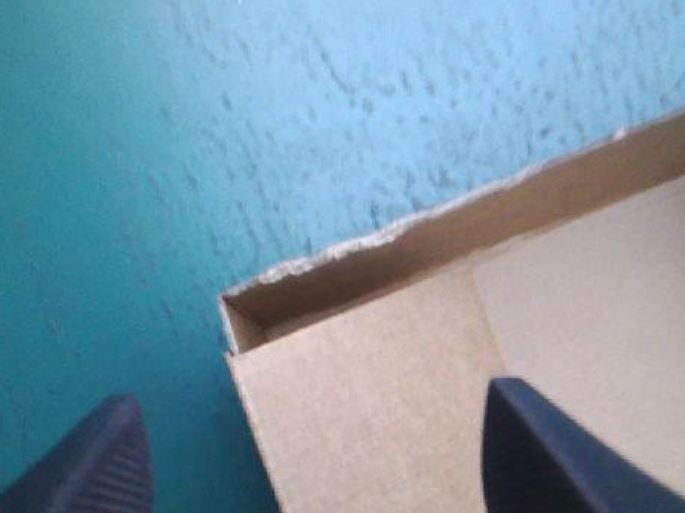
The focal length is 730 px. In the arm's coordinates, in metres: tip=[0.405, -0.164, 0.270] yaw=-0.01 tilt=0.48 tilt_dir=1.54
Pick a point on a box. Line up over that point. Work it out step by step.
Box: pixel (605, 276)
Going straight down, the gripper lands at: (306, 374)
Error right in the image: about 0.133 m
Error up in the image: about 0.039 m
Image right, in the arm's axes = (cos(yaw), sin(yaw)) = (cos(-0.01), sin(-0.01)) = (1.000, -0.010)
Image up, in the arm's axes = (-sin(yaw), cos(yaw)) = (0.010, 1.000)
Move = error right * image right + error up * image up = 0.133 * (1.000, -0.010) + 0.039 * (0.010, 1.000) = (0.133, 0.038) m
Target = tip + move = (0.405, -0.164) + (0.133, 0.038) = (0.538, -0.126) m
Length of the move = sqrt(0.133^2 + 0.038^2) = 0.138 m
Lined up before moving (within 0.02 m)? 0.138 >= 0.02, so no
